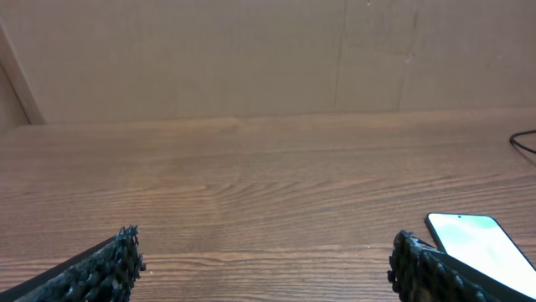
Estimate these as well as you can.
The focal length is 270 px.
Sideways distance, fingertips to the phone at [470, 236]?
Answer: About 8.7 in to the right, I think.
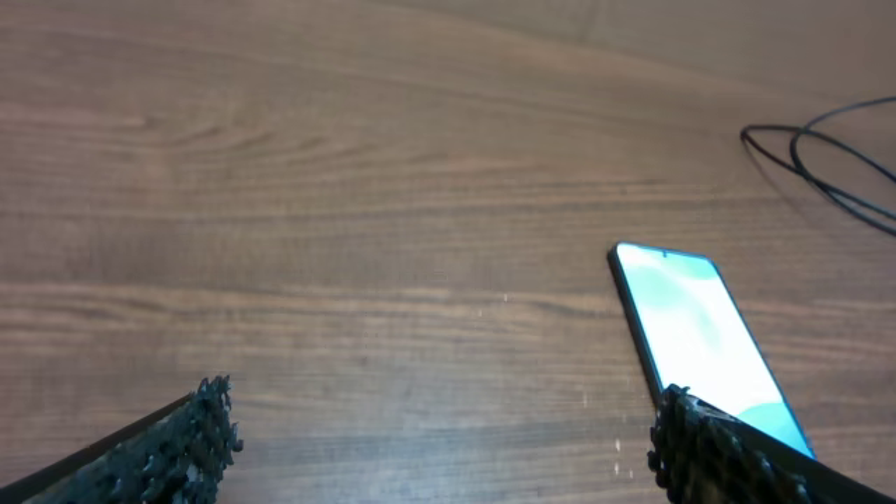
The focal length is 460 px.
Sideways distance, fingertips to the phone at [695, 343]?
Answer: About 5.3 in to the right, I think.
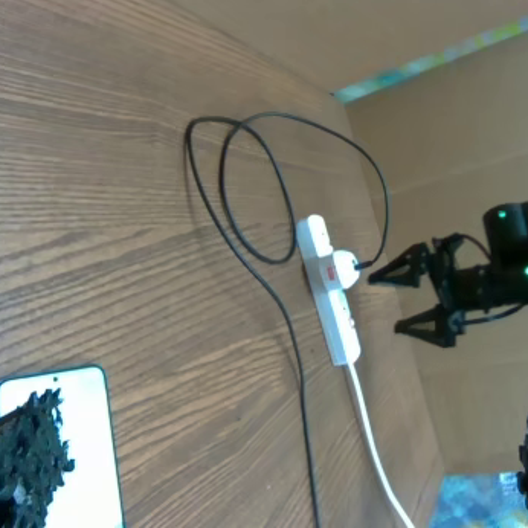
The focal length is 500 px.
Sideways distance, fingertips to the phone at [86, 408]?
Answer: About 5.3 in to the left, I think.
